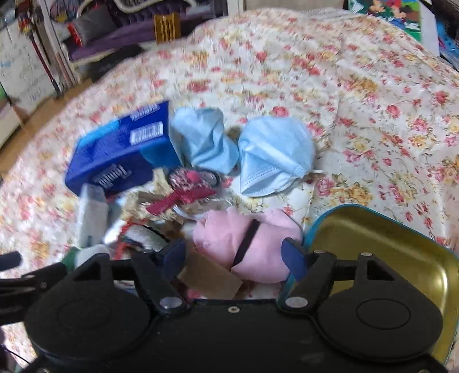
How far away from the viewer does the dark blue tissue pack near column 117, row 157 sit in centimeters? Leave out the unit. 21
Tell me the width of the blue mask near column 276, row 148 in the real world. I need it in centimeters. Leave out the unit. 8
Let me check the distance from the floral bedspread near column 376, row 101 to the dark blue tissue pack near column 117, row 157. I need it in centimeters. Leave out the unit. 41
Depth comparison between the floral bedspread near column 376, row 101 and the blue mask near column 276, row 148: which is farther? floral bedspread
